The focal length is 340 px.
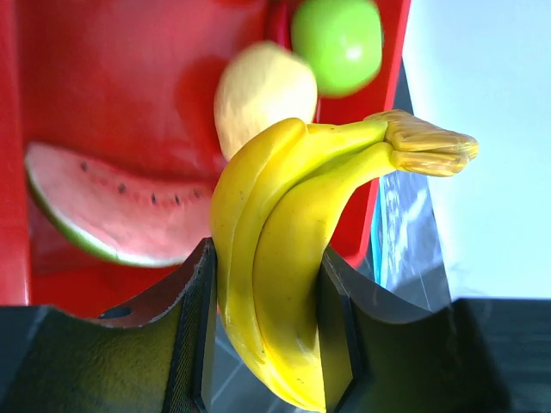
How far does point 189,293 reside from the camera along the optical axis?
0.088m

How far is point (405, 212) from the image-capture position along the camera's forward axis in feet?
1.632

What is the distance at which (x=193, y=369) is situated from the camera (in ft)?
0.296

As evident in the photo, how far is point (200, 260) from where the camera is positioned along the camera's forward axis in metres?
0.116

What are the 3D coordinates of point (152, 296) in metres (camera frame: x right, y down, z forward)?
(-0.031, 0.022, 0.086)

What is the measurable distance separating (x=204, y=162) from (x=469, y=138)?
7.89 inches

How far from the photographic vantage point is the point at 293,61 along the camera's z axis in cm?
23.0

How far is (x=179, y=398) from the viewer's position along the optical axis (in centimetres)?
7.8

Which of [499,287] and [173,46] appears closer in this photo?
[173,46]

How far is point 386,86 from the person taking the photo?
30.2 centimetres

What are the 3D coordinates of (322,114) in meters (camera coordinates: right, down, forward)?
(0.047, -0.097, 0.346)

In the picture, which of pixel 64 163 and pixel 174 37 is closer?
pixel 64 163

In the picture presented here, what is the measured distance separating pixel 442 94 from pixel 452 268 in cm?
46.4

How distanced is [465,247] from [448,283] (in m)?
0.178

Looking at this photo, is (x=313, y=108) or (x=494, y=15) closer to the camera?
(x=313, y=108)

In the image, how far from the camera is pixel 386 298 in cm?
8.3

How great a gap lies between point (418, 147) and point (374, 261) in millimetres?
401

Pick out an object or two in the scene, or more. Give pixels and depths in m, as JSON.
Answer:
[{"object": "yellow bananas", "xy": [284, 215], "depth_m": 0.119}, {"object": "red tray", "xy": [111, 86], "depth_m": 0.219}]
